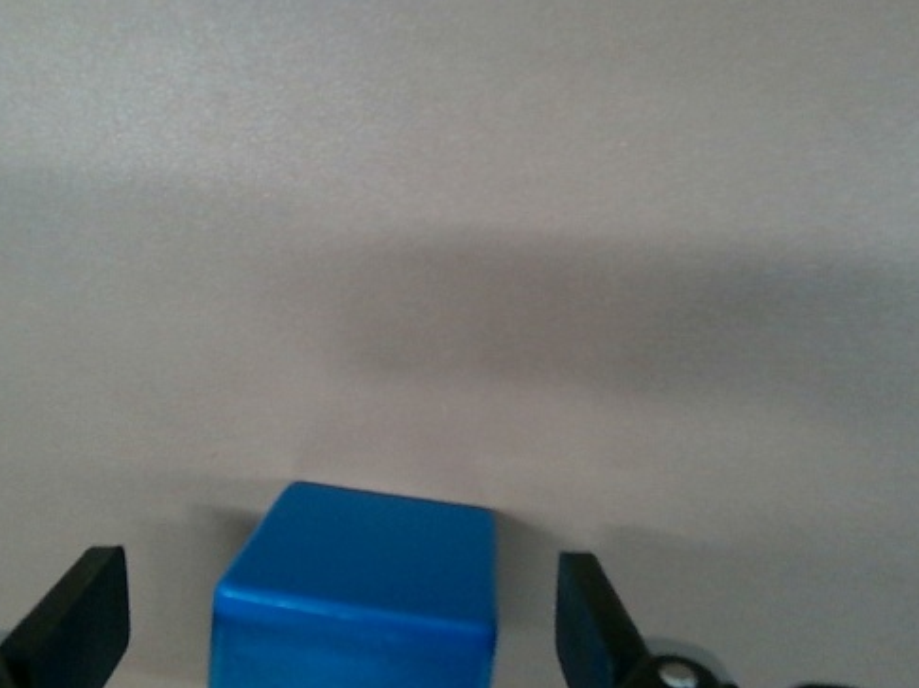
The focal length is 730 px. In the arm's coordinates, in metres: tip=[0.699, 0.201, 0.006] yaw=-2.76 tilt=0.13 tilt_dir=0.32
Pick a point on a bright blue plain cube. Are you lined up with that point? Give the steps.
Bright blue plain cube: at (354, 620)
Going straight down, the gripper lands at: (349, 569)
Offset right in the picture: about 0.008 m
Offset up in the picture: about 0.010 m, ignoring height (the point only appears below the landing spot because of the viewpoint)
Picture right, in the arm's axes = (cos(yaw), sin(yaw)) = (cos(-2.76), sin(-2.76)) = (-0.928, -0.372)
Picture up, in the arm's axes = (-sin(yaw), cos(yaw)) = (0.372, -0.928)
Move = offset right * picture right + offset up * picture up = 0.008 * (-0.928, -0.372) + 0.010 * (0.372, -0.928) = (-0.004, -0.012) m
Goal = tip + move = (0.699, 0.201) + (-0.004, -0.012) = (0.695, 0.189) m
Distance to move = sqrt((-0.004)^2 + (-0.012)^2) = 0.013 m
Lined up (within 0.02 m)? 0.013 < 0.02, so yes
